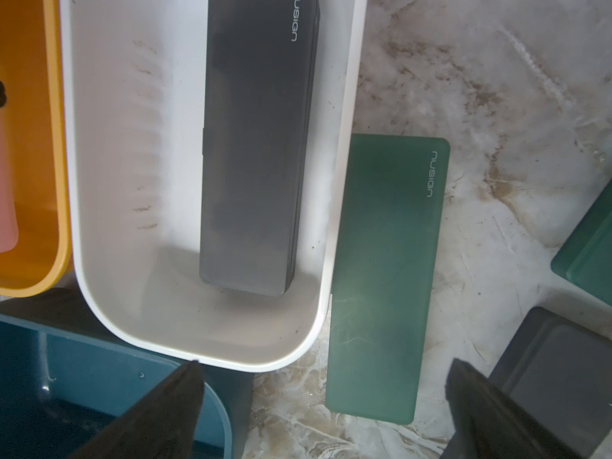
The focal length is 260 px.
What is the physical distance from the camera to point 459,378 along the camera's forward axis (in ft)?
0.279

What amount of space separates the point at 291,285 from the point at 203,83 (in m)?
0.163

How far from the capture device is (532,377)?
0.557 ft

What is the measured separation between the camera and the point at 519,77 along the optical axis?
0.164 meters

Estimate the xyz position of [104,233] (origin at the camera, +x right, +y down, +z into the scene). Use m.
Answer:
(-0.135, 0.003, 0.188)

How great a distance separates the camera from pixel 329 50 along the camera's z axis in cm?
18.5

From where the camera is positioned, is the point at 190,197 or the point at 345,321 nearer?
the point at 345,321

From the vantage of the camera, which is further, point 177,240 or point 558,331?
point 177,240

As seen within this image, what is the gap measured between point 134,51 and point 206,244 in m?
0.131

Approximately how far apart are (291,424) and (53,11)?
1.044 feet

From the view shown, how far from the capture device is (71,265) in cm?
18.8

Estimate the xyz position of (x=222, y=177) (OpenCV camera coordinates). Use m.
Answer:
(-0.058, -0.034, 0.188)

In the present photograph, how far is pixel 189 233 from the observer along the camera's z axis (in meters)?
0.231

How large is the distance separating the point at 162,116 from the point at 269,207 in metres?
0.114

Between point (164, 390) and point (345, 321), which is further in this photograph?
point (345, 321)

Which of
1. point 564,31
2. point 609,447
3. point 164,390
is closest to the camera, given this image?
point 164,390

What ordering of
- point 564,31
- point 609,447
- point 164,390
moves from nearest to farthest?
point 164,390 → point 564,31 → point 609,447

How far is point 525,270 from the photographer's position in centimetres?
18.3

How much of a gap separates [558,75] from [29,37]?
1.305ft

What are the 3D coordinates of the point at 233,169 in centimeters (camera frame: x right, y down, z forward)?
(-4.9, -3.9, 18.5)

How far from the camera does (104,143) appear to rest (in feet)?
0.588

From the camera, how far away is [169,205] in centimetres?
22.9

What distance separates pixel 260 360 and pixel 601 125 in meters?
0.265
